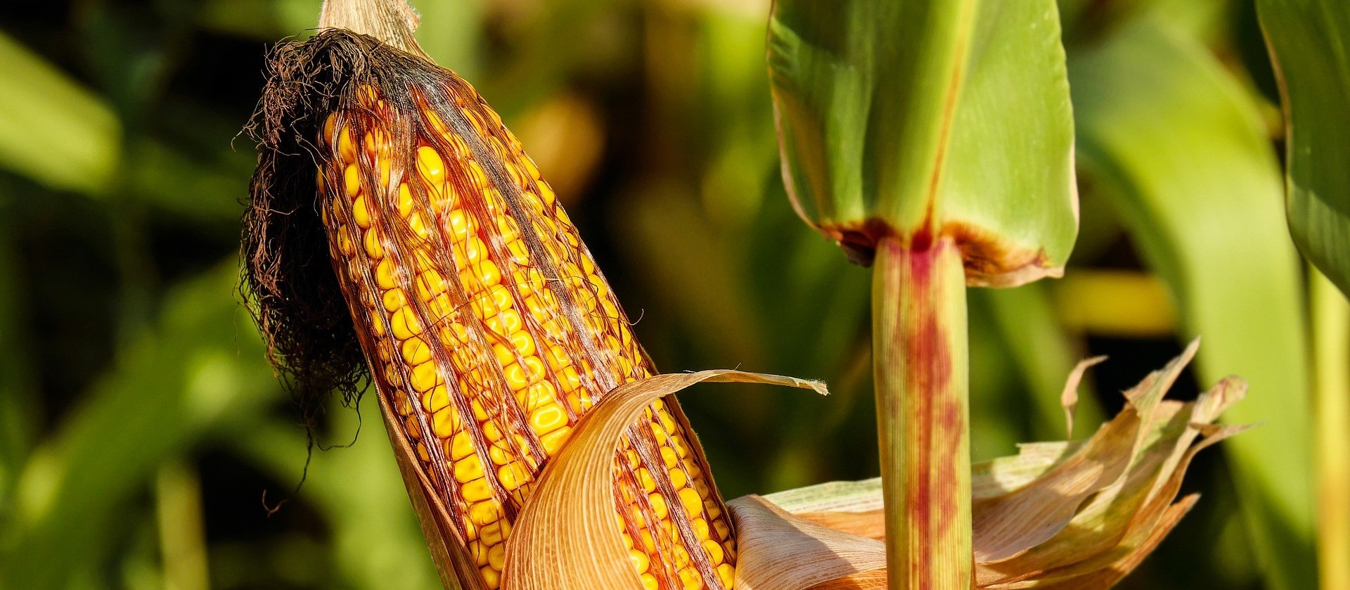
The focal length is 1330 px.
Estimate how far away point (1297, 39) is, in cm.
32.4
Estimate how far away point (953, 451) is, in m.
0.27
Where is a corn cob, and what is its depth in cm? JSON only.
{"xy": [500, 328], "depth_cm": 30.8}
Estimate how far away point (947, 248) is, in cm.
27.1
